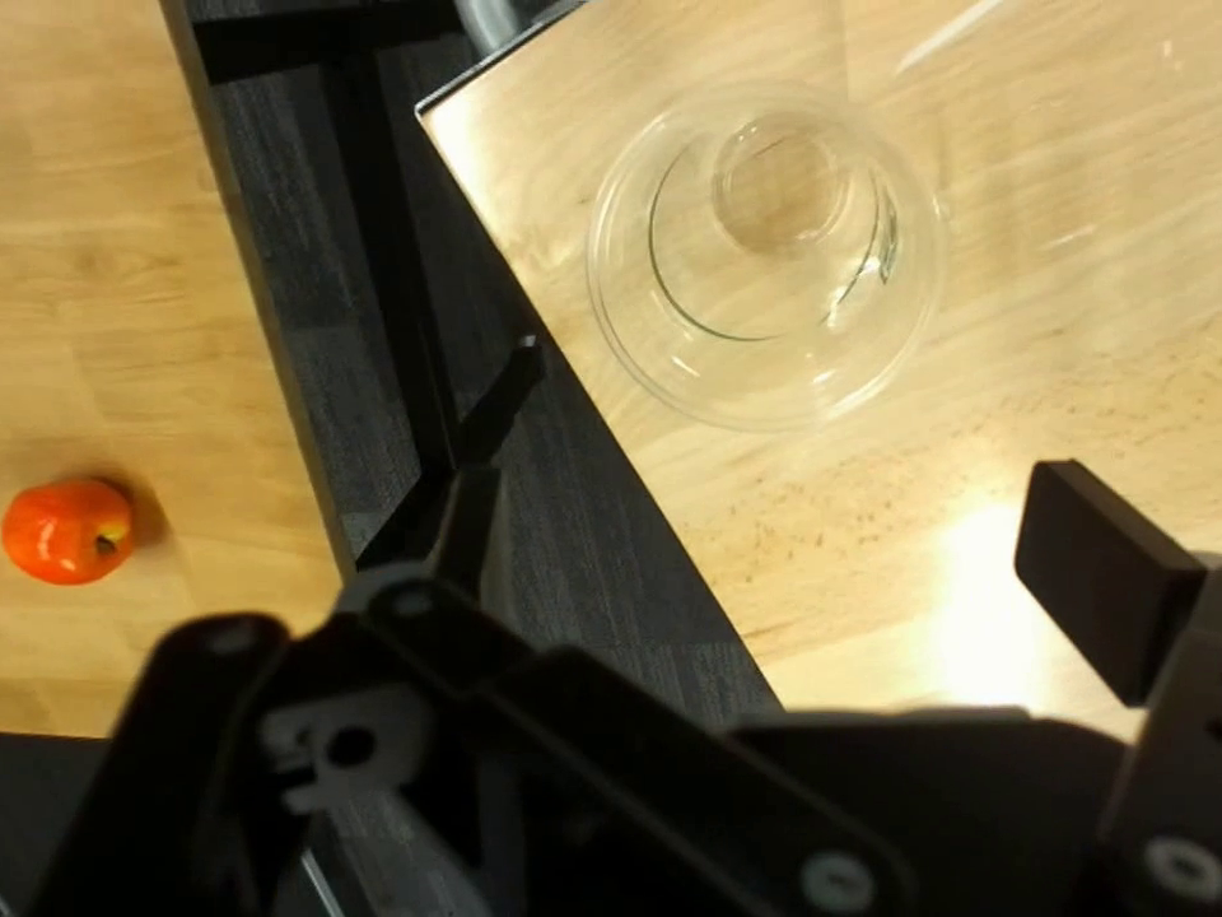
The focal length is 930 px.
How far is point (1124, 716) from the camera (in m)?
0.42
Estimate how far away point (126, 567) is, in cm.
72.8
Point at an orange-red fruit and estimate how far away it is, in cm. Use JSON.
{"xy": [71, 534], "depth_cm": 64.3}
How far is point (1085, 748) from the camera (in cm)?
8.9
